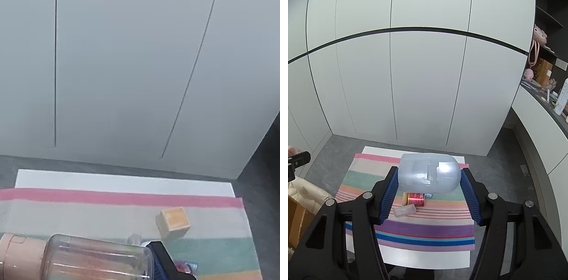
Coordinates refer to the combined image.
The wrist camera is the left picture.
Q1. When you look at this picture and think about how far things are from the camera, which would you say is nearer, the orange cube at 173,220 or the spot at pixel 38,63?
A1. The orange cube at 173,220

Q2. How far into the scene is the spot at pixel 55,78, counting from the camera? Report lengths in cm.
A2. 94.4 cm

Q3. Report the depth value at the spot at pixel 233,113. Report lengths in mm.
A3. 1107 mm

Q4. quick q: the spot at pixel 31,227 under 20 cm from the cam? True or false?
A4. False

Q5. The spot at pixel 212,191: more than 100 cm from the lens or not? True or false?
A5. False

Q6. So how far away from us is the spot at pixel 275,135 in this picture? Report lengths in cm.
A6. 180.8 cm

